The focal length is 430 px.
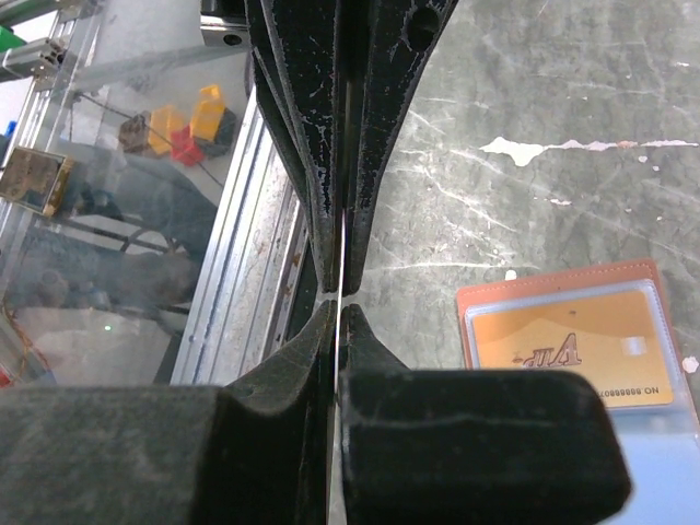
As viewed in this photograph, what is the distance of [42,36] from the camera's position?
2.291ft

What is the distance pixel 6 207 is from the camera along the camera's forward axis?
611mm

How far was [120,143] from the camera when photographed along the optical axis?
0.511 m

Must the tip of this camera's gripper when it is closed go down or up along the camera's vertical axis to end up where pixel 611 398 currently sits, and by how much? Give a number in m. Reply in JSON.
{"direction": "down", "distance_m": 0.051}

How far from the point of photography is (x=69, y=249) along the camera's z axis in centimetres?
50.4

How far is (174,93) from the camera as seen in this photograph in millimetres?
485

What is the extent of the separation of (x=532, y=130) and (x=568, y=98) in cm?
2.8

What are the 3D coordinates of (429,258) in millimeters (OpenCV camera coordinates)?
(47, -1, 283)

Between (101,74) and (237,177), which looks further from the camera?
(101,74)

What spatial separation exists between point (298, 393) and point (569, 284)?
20.1cm

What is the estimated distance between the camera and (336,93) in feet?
0.342

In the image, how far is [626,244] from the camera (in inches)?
9.12

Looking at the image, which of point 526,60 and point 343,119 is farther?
point 526,60

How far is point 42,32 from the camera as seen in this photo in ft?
2.297

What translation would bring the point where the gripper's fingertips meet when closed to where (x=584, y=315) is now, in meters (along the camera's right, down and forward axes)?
(0.119, 0.012, 0.069)

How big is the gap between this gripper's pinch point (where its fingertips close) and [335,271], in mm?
22

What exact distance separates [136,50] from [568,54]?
1.718 ft

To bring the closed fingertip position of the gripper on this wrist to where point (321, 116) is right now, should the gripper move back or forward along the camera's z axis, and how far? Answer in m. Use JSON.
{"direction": "back", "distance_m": 0.043}

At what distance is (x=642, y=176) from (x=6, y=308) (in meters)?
0.686

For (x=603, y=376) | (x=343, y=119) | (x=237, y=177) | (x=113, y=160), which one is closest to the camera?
(x=343, y=119)

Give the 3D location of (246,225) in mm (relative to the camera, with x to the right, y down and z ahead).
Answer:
(-95, -29, 366)

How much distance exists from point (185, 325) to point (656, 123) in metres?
0.378

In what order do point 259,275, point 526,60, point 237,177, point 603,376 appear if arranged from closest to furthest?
point 603,376 < point 526,60 < point 259,275 < point 237,177

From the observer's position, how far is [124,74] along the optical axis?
1.806 feet

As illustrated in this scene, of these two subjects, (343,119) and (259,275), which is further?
(259,275)

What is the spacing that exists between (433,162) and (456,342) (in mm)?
124

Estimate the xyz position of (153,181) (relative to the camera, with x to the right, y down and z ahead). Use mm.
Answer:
(-220, -84, 459)
